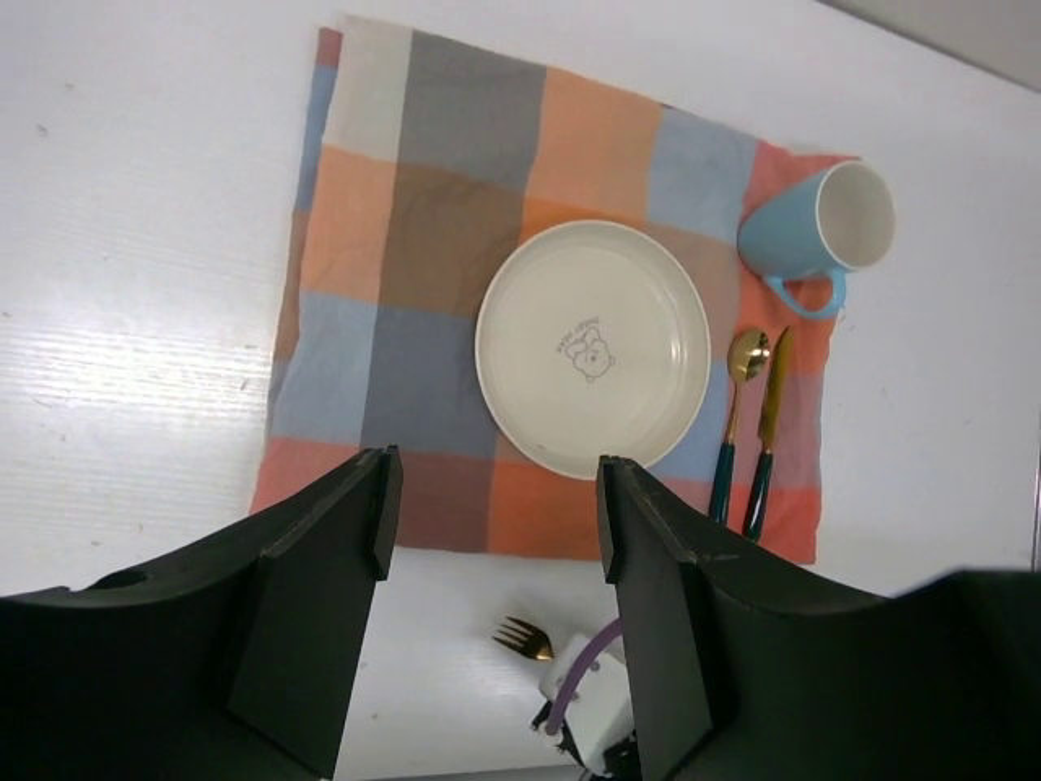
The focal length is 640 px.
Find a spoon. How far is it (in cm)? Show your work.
Pixel: (750, 349)
Edges: (709, 505), (755, 329)
Span in pixels = √((755 − 709)² + (505 − 329)²) = 182 px
Real span ≈ 15.7 cm
Depth = focal length × real span ÷ span in pixels = 640 × 15.7 ÷ 182 = 55.2 cm
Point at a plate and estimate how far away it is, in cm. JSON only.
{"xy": [591, 349], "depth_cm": 50.8}
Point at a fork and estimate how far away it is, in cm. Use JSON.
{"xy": [518, 635], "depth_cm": 48.7}
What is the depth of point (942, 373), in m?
0.647
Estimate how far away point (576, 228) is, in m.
0.489
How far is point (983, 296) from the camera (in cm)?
66.7
